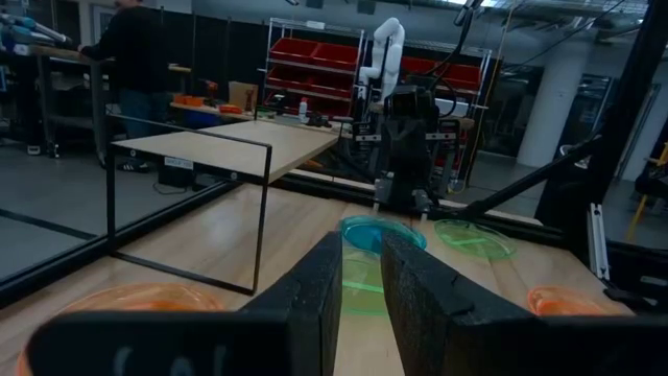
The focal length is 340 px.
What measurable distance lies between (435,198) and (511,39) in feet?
13.485

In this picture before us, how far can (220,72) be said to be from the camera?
3567mm

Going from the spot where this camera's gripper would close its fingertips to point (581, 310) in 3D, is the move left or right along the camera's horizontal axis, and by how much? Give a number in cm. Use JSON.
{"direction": "right", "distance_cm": 33.7}

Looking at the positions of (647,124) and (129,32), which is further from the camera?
(647,124)

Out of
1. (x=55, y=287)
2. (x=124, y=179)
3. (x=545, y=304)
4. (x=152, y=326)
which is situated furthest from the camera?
(x=124, y=179)

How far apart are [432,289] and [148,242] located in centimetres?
49.8

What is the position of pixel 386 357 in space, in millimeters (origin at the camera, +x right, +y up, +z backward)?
(51, -168, -340)

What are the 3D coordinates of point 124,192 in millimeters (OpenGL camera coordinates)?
(-1711, -10, -2713)

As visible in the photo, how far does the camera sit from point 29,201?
2457mm

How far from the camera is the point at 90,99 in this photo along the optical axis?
349.3cm

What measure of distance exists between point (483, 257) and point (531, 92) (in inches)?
167.46

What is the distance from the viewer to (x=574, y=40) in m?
3.897

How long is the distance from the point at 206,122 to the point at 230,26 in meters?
1.272

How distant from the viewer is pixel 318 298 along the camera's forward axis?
0.210ft

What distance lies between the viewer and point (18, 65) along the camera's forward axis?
3.197 meters

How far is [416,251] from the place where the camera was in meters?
0.088

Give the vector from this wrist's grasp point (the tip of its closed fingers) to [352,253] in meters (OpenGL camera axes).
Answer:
(0.015, -0.079, -0.430)

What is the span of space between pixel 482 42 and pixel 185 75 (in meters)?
3.375

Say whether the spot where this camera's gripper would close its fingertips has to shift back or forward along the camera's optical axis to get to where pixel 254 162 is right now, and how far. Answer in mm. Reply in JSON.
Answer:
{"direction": "forward", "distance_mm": 298}

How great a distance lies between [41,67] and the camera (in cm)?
324.9

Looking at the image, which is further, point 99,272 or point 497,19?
point 497,19

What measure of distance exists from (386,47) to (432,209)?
2363mm

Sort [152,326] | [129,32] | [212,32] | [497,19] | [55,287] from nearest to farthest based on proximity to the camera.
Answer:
[152,326] < [55,287] < [129,32] < [212,32] < [497,19]

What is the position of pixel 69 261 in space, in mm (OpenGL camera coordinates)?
(-303, -80, -380)

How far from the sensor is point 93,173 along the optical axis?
314.7 cm

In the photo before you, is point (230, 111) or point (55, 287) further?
point (230, 111)

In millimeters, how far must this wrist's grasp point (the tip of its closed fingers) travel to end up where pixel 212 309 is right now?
307
